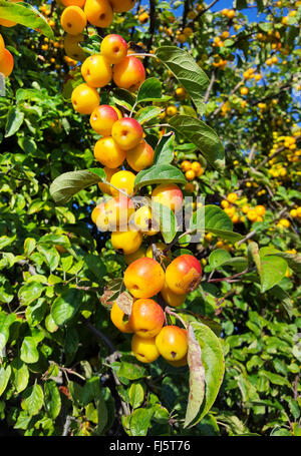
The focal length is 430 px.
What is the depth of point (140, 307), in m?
0.34
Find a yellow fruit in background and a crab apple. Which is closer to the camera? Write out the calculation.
Yellow fruit in background: at (84, 98), depth ≈ 38.2 cm
Crab apple: at (143, 278), depth ≈ 33.2 cm
Comparison: 33.2 < 38.2
Closer: crab apple
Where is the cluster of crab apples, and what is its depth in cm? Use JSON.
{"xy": [134, 209], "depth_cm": 35.4}
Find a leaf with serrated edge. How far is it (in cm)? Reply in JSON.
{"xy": [209, 365], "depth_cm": 33.4}
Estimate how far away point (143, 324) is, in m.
0.33
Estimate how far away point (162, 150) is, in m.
0.37
